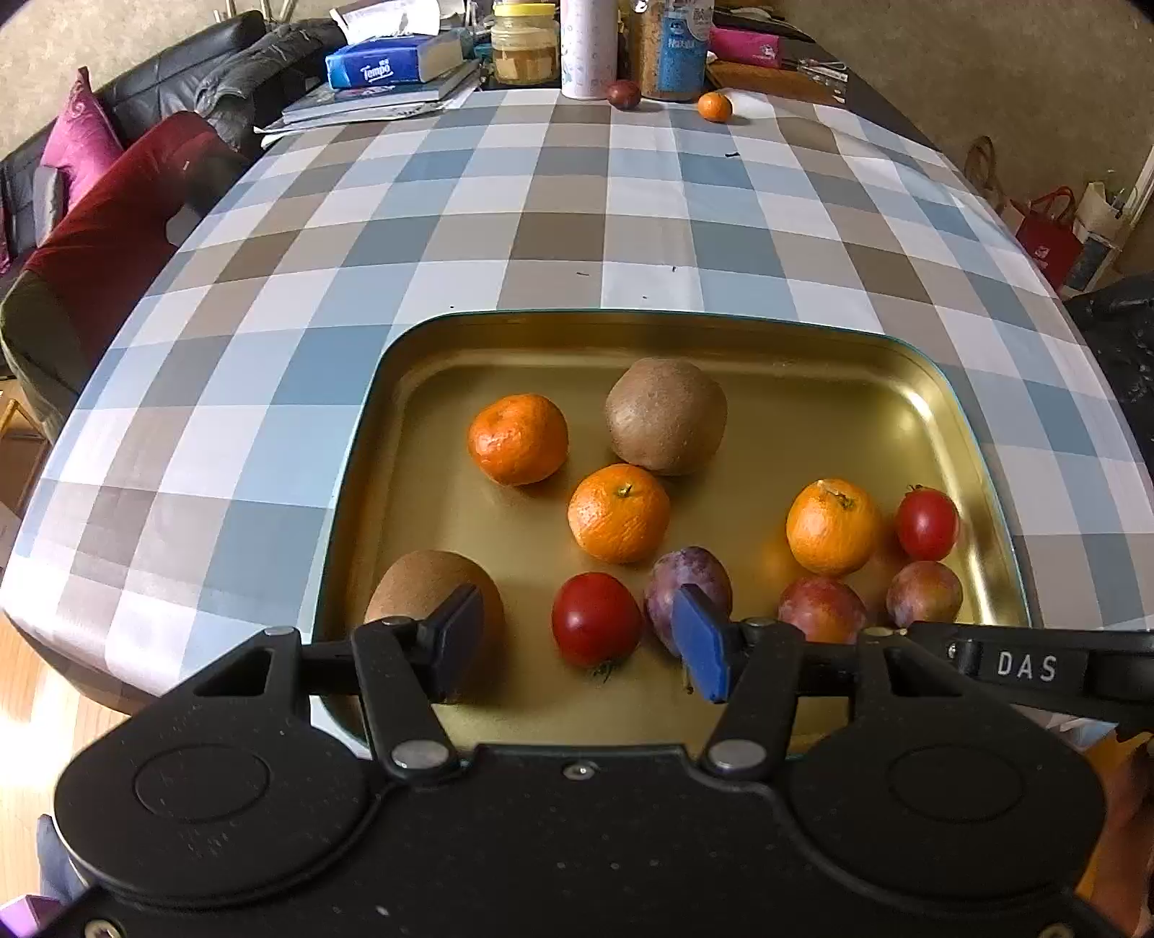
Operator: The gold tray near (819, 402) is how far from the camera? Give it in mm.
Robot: 283 mm.
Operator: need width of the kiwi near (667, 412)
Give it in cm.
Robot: 5.5 cm.
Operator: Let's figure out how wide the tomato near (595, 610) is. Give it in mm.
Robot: 34 mm.
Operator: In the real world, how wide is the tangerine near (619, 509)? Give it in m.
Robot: 0.041 m.
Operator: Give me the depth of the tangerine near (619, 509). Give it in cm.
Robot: 21.5 cm.
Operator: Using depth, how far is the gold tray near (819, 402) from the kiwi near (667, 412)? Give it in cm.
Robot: 11.5 cm.
